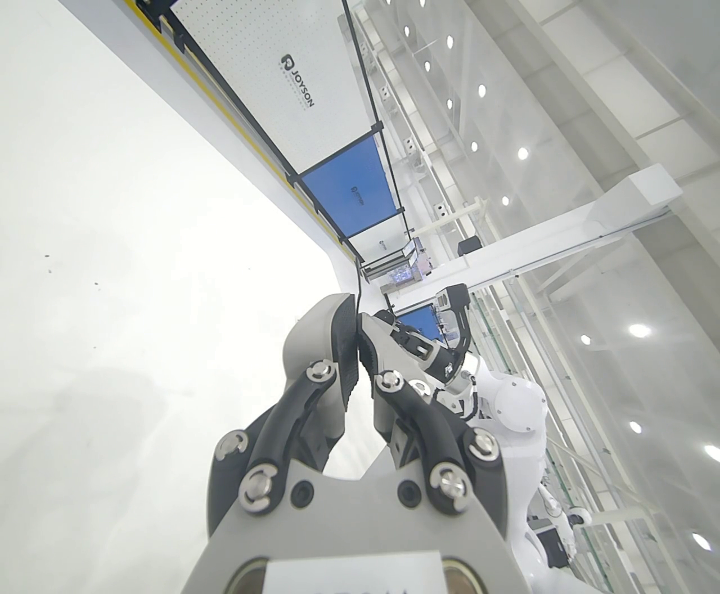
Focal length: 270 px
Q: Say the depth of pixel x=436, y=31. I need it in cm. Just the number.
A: 395.8
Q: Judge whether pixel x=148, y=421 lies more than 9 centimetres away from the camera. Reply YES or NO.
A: YES
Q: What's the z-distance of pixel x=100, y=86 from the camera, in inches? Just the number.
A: 9.7
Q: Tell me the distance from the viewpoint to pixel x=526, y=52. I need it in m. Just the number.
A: 3.006
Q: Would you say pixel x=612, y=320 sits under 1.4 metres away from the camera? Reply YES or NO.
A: NO
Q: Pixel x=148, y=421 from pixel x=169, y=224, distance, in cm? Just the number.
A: 20.3
